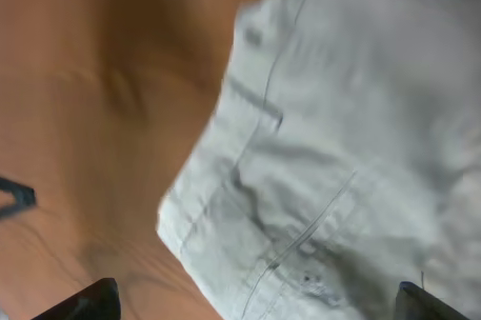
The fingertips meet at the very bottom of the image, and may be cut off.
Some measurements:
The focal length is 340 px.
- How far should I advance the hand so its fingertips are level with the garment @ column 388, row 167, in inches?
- About 3.5 inches.
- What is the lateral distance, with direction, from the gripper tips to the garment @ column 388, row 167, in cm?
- About 6.6 centimetres right, I think.
